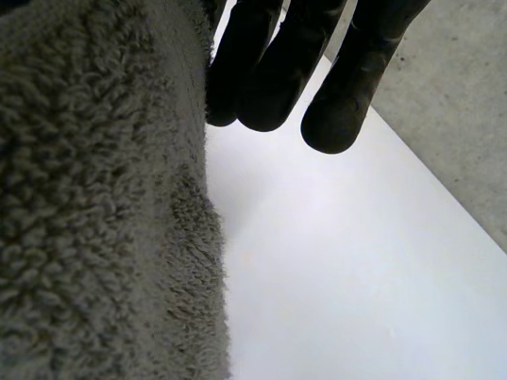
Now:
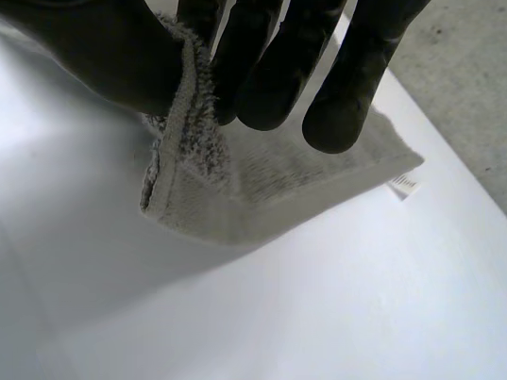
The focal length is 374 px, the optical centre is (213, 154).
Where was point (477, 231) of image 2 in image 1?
[454, 241]
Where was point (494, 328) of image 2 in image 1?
[480, 333]
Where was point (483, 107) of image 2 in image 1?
[447, 125]
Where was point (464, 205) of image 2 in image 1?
[440, 217]
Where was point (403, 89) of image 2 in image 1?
[376, 111]
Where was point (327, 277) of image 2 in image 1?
[340, 314]
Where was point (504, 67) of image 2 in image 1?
[462, 89]
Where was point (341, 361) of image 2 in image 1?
out of view
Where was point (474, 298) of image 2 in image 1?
[461, 307]
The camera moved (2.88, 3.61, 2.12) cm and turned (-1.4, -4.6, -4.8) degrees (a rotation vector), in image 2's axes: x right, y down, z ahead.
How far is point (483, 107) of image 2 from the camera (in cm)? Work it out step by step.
Same point in image 1: (447, 125)
Lens distortion: small
With the camera's turn undone = (447, 125) rotated by (1.4, 4.6, 4.8) degrees = (494, 136)
Shift in y = 136 − 107 = 29 px
Pixels from centre = 136 − 154 = -18 px
Depth = (focal length × move down − pixels from centre × move ahead) / shift = (374 × 3.61 − (-18) × 2.12) / 29 = (1350.14 − (-38.16)) / 29 = 1388.3 / 29 = 47.9 cm
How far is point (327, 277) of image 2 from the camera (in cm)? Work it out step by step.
Same point in image 1: (340, 314)
Lens distortion: small
With the camera's turn undone = (340, 314) rotated by (1.4, 4.6, 4.8) degrees = (359, 319)
Shift in y = 319 − 277 = 42 px
Pixels from centre = 319 − 154 = 165 px
Depth = (focal length × move down − pixels from centre × move ahead) / shift = (374 × 3.61 − 165 × 2.12) / 42 = (1350.14 − 349.8) / 42 = 1000.34 / 42 = 23.8 cm
